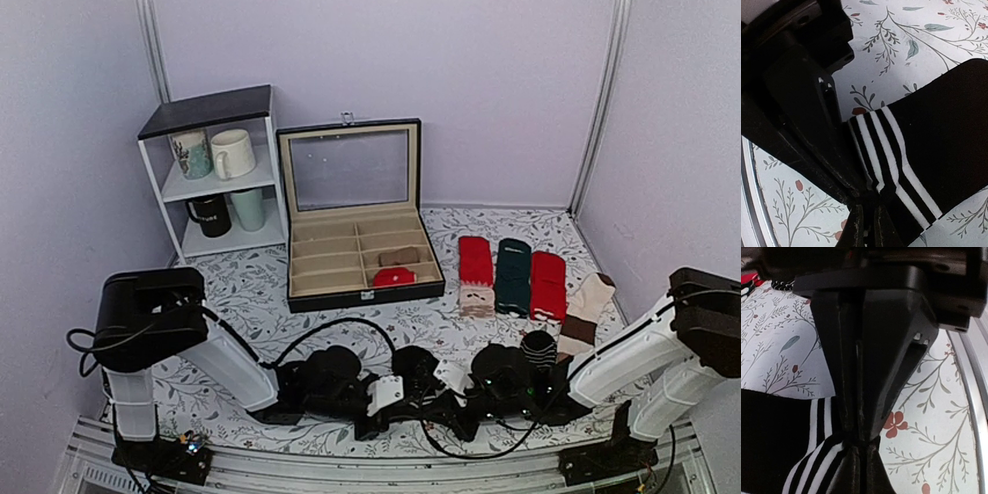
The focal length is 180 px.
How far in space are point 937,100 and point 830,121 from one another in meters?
0.080

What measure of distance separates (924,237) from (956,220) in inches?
0.86

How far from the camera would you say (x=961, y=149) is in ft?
0.328

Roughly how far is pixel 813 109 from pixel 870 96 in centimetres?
7.0

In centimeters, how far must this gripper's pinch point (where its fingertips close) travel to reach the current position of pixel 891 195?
1.7

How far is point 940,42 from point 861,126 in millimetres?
109

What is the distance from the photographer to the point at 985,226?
79 mm

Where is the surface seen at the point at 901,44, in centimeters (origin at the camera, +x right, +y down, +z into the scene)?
(3.4, -7.2, 14.8)

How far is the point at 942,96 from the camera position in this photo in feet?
0.386

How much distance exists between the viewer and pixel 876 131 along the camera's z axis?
0.365 feet

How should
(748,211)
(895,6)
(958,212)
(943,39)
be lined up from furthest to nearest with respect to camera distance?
(895,6)
(943,39)
(748,211)
(958,212)

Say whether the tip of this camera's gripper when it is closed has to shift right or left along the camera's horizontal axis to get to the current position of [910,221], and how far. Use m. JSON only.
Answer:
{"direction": "right", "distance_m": 0.024}

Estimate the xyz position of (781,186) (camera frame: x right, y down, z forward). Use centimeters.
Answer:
(-6.4, 4.8, 11.8)

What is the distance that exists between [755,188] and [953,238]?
0.152m

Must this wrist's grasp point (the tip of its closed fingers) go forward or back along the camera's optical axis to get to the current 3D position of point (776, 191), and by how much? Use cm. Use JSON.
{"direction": "forward", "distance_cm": 2.3}

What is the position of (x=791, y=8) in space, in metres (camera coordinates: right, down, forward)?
(-0.032, -0.050, 0.061)

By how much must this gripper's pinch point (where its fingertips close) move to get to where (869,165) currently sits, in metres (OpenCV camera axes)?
(0.000, -0.027, 0.007)

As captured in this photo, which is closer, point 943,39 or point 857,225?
point 857,225

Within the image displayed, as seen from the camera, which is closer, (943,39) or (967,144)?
(967,144)

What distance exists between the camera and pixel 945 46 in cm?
13.8

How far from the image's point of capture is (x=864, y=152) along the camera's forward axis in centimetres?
10.5

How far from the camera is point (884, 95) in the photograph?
0.130m

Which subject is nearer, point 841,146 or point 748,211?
point 841,146

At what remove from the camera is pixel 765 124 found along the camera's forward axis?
0.222 feet

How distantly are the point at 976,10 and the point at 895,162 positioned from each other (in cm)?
20.7

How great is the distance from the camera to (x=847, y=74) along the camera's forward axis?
0.146m

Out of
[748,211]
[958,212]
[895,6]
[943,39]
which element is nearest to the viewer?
[958,212]
